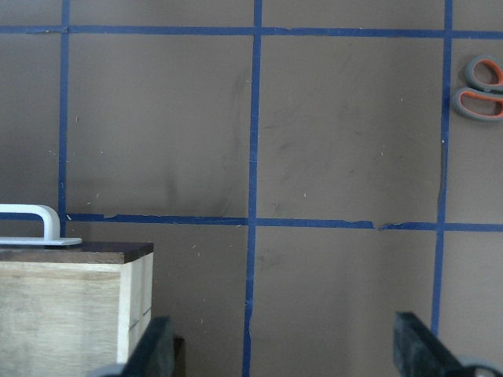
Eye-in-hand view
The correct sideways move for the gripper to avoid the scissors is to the left.
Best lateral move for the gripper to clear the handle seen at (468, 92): left.
